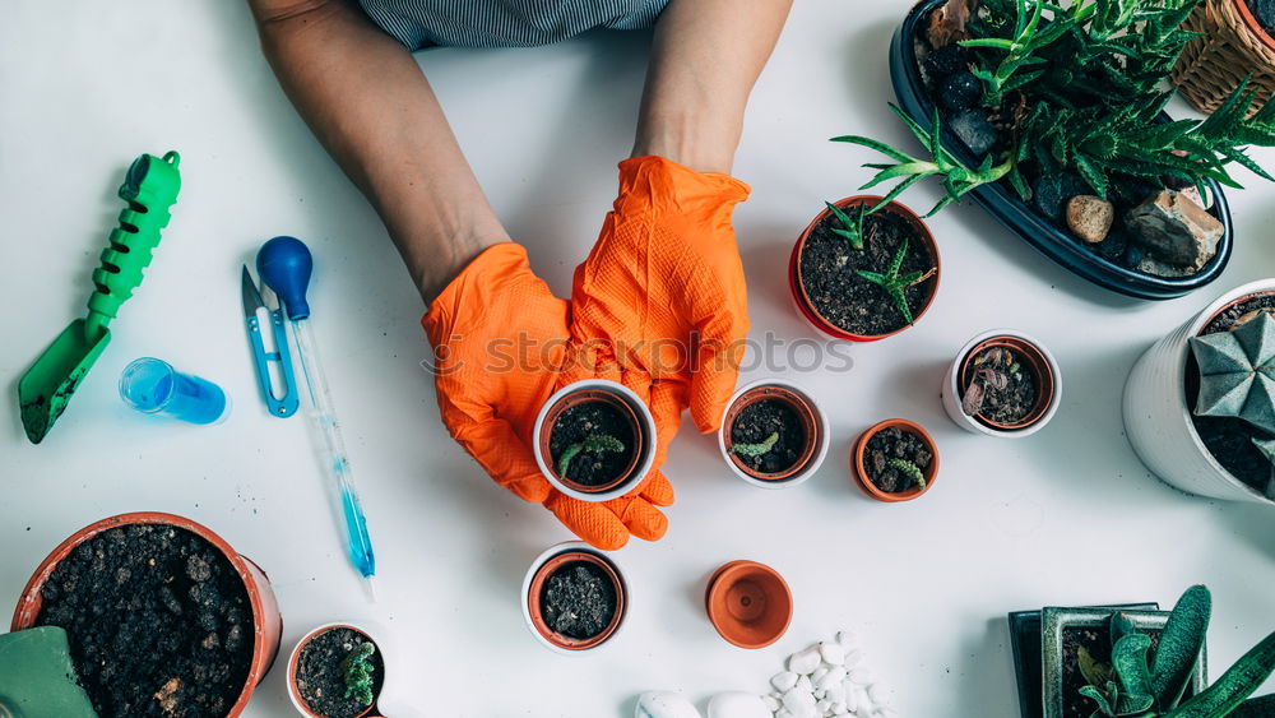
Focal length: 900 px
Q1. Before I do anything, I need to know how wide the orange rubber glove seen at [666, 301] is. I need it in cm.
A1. 9.5 cm.

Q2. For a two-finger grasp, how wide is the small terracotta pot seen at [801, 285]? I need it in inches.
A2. 3.4 in.

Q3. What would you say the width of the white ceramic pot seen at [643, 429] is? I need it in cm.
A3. 6.0 cm.

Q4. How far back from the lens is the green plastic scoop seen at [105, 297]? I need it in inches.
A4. 20.5 in.

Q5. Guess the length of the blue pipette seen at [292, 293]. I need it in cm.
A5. 21.8 cm.

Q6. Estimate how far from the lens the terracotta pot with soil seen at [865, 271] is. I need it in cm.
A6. 52.0 cm.

